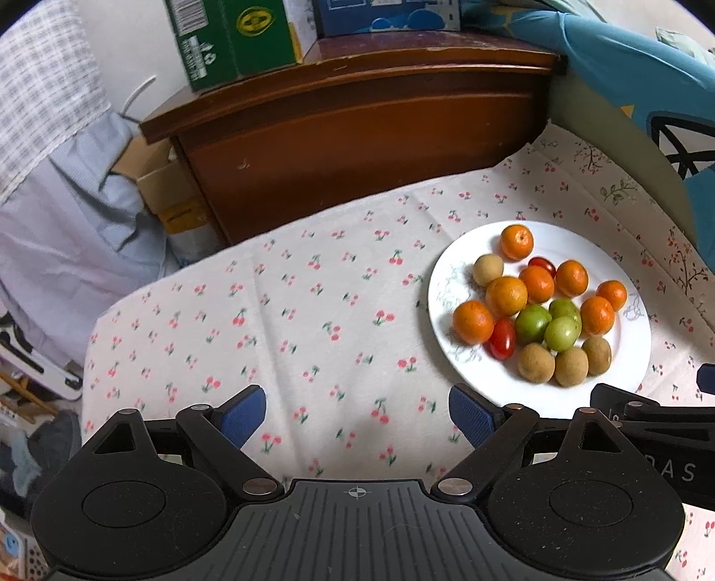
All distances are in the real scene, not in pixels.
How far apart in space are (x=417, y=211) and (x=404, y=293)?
114mm

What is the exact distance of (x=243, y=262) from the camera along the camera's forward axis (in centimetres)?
33.3

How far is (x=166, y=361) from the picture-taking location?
275 millimetres

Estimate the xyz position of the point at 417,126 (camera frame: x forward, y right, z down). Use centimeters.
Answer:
(34.1, 6.8, -21.0)

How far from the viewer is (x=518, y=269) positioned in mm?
280

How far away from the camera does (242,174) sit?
0.352 meters

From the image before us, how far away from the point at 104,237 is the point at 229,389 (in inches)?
15.82

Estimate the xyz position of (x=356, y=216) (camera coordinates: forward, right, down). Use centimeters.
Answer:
(35.2, -0.2, -9.9)

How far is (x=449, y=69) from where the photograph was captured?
0.891ft

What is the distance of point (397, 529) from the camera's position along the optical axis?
0.161 feet

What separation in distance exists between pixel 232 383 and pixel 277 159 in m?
0.249

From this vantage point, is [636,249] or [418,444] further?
[636,249]

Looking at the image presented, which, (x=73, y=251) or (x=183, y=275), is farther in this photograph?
(x=73, y=251)

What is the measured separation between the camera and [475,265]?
10.39 inches

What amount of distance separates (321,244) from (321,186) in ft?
0.331

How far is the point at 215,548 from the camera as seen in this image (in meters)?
0.041

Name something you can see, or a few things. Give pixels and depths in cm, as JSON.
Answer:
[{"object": "dark wooden cabinet", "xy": [357, 133], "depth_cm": 33.8}, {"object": "orange", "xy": [472, 322], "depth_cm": 21.8}, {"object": "white plate", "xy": [634, 352], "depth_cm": 20.2}, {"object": "green carton", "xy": [233, 40], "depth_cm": 22.2}]

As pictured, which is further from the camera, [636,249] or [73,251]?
[73,251]
